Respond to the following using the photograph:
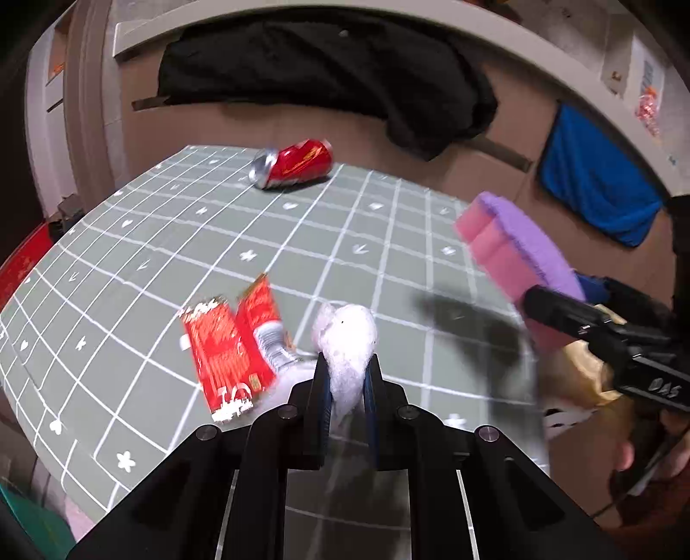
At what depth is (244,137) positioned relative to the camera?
16.30 inches

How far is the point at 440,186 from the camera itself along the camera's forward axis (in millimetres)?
404

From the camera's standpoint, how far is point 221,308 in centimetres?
16.9

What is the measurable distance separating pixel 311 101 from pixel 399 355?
40.8 centimetres

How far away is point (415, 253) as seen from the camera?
0.892 feet

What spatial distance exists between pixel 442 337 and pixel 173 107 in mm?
651

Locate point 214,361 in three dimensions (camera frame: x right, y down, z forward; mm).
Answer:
(-80, 43, 143)

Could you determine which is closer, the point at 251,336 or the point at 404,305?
the point at 251,336

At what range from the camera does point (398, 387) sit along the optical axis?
0.09 meters

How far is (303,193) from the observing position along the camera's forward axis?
1.059 ft

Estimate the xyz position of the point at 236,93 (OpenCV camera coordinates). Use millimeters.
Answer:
(-196, -352, 345)

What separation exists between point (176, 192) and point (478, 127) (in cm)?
44.5

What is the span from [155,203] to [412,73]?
39.0 centimetres

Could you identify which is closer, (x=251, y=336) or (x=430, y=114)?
(x=251, y=336)

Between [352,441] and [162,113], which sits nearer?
[352,441]

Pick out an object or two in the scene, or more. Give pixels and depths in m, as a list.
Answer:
- tissue (347, 340): 0.109 m

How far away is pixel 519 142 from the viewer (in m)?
0.31

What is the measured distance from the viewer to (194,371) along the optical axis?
0.15 m
